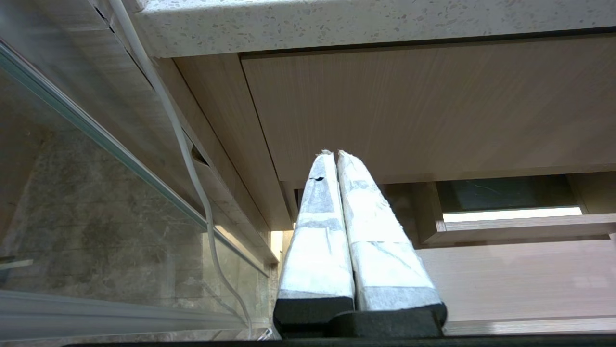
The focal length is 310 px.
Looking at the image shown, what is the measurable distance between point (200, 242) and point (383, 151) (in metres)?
0.274

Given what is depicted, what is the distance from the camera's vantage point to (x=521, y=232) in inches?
25.52

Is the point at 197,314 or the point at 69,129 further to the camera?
the point at 197,314

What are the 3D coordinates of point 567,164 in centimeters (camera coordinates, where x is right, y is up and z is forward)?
(43.4, 2.8, 51.2)

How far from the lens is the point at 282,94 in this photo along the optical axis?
307 millimetres

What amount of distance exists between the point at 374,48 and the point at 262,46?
97 mm

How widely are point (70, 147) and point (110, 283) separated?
0.111 m

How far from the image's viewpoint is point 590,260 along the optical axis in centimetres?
68.1

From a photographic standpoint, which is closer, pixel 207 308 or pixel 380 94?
pixel 380 94

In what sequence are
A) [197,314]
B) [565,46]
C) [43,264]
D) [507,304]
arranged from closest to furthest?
[43,264] < [565,46] < [197,314] < [507,304]

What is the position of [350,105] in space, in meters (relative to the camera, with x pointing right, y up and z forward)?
(0.045, 0.079, 0.328)

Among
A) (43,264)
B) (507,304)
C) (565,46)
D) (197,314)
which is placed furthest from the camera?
(507,304)

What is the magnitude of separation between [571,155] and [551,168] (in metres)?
0.045

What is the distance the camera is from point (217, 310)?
45.3 centimetres

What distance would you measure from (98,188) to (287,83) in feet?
0.592

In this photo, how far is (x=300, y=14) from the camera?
8.27 inches

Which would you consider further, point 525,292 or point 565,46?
point 525,292

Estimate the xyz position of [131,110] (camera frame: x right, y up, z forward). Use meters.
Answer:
(-0.144, 0.057, 0.252)

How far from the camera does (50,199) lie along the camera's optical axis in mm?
198

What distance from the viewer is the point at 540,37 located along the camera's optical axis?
0.854 feet

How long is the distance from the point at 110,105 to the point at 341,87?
0.649ft

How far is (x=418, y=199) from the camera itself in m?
0.658

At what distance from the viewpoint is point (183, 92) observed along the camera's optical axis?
0.283m
